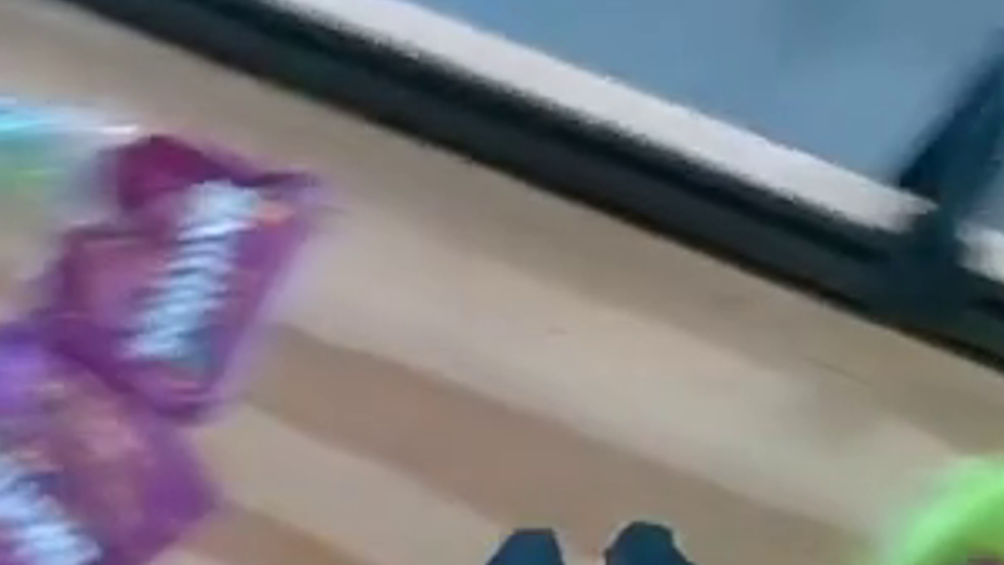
If you read the image row by row starting at the bottom edge, which of the magenta-purple packet at <162, 285> or the purple packet at <65, 483> comes up first? -> the purple packet
If this photo were cropped to just its right half, would most of the magenta-purple packet at <162, 285> survive the crop? -> no
